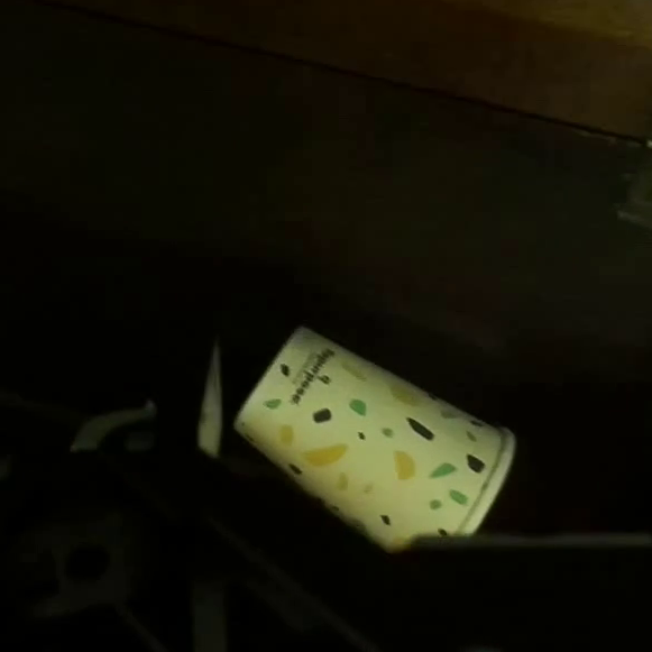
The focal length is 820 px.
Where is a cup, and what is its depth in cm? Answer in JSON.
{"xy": [376, 443], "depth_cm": 35.2}
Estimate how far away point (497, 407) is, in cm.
42.0
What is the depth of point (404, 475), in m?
0.347
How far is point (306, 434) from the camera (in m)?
0.358
